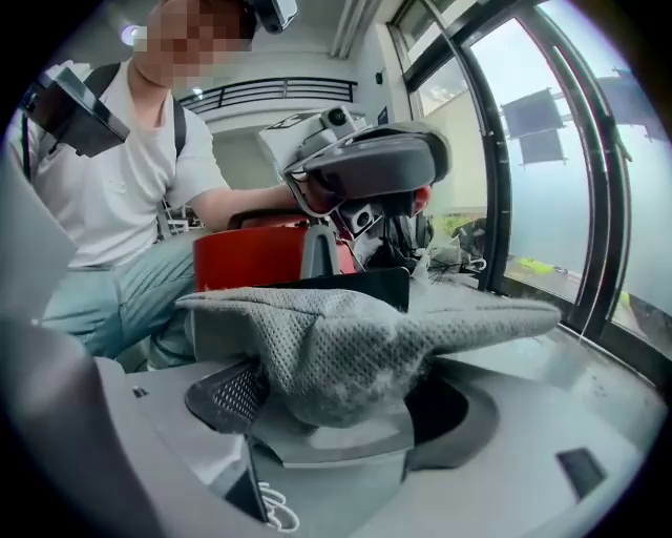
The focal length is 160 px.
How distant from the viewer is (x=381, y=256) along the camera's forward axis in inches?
69.72

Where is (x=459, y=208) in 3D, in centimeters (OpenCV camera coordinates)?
(116.2, -60.8, 121.7)

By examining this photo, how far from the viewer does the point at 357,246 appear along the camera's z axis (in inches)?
71.22

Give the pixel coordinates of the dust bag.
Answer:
(347,337)

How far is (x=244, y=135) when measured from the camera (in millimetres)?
2219

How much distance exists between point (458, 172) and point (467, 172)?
10.6cm

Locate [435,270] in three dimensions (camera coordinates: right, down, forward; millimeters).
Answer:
(794, -20, 1153)

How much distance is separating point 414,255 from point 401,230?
289mm

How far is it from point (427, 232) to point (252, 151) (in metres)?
3.63

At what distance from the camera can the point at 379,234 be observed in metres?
1.87

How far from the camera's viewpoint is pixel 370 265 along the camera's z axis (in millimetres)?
1805

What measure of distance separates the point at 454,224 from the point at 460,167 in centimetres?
57.3

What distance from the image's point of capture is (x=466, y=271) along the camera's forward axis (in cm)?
117.1

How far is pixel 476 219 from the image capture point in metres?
1.13

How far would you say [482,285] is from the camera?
101.5 centimetres
